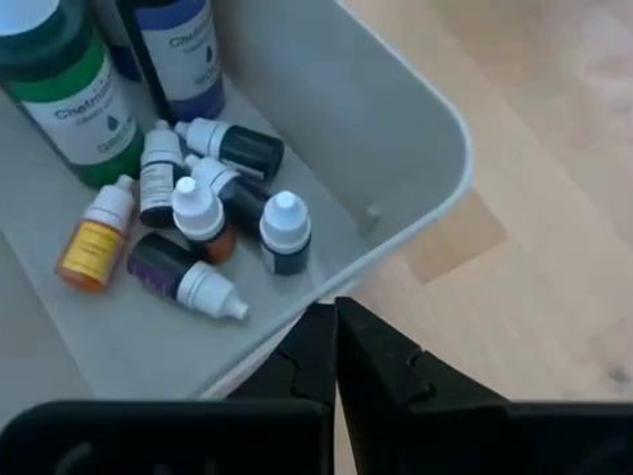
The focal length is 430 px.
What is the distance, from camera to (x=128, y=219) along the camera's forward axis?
0.176m

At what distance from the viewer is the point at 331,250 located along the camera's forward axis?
186 mm

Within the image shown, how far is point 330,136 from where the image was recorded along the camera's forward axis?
0.574ft

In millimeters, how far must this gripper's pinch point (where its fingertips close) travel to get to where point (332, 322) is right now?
21

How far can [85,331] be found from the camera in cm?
16.6

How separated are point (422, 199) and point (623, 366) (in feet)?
0.383

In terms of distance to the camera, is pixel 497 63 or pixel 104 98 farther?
pixel 497 63

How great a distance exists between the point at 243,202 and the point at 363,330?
10.3cm

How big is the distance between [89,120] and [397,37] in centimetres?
17.4

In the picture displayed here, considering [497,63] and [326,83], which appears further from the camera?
[497,63]

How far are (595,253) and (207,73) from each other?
192 mm

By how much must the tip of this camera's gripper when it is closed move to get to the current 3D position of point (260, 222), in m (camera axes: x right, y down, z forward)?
(-0.025, -0.024, 0.046)

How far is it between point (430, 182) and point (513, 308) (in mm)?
81

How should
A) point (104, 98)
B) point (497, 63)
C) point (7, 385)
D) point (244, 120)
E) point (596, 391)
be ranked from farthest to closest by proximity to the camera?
point (497, 63) > point (244, 120) > point (596, 391) > point (104, 98) > point (7, 385)

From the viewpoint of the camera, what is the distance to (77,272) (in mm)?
159

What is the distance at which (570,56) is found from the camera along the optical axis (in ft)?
0.818

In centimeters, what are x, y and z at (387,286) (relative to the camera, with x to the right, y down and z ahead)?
(3.0, 2.1, 18.5)

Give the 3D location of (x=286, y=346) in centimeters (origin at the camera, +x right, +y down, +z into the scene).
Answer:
(-0.5, 1.9, 7.6)

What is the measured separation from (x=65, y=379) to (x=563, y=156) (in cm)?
24.6

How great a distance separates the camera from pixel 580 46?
25.3 centimetres

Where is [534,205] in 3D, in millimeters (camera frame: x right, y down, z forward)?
(103, -15, 208)

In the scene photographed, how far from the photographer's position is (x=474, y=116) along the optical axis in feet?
0.742

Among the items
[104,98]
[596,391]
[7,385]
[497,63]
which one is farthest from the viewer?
[497,63]

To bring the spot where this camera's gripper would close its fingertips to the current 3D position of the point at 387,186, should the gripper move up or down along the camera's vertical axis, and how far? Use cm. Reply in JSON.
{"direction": "up", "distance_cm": 3.8}

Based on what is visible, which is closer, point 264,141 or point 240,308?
point 240,308

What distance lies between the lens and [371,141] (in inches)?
6.18

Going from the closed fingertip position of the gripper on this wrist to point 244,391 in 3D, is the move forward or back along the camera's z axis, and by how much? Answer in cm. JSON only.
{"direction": "back", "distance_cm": 5.0}
